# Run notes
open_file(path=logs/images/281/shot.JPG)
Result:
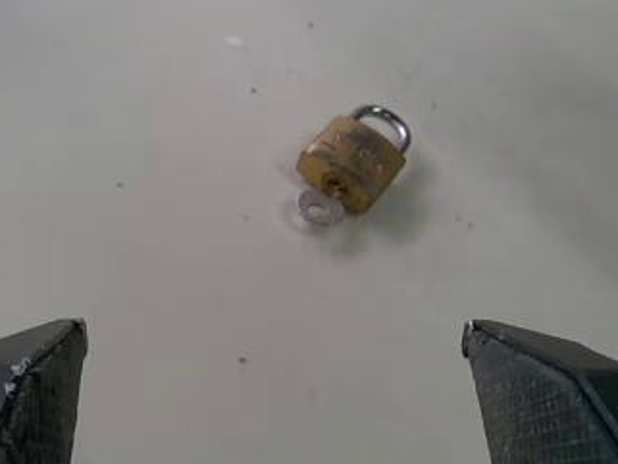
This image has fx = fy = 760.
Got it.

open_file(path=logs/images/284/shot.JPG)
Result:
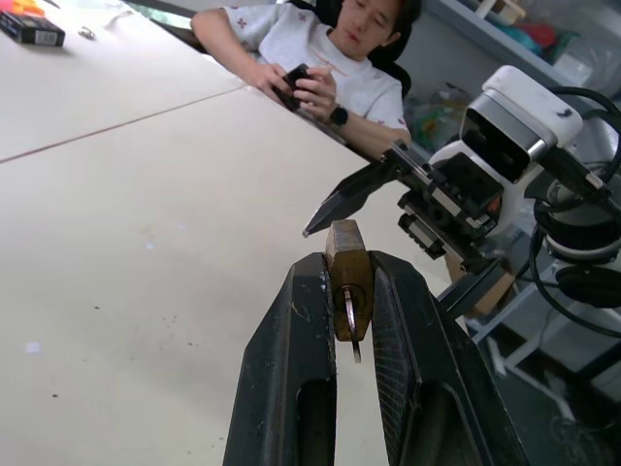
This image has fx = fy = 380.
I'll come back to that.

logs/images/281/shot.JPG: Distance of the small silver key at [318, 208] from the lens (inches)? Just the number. 8.1
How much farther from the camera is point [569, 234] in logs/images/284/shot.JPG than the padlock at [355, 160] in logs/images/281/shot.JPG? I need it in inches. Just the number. 2.8
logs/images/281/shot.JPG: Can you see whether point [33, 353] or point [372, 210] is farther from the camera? point [372, 210]
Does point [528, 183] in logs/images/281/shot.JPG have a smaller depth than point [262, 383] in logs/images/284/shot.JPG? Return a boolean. False
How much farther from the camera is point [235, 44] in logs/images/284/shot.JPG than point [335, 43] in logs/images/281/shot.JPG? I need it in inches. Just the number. 23.4
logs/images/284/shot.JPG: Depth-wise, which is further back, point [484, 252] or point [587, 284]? point [587, 284]
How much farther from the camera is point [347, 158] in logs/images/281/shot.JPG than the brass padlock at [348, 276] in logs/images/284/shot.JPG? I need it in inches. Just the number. 4.7
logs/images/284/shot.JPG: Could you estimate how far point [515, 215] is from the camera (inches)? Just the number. 8.7
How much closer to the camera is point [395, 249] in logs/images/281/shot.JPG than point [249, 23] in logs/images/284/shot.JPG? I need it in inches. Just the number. 27.3
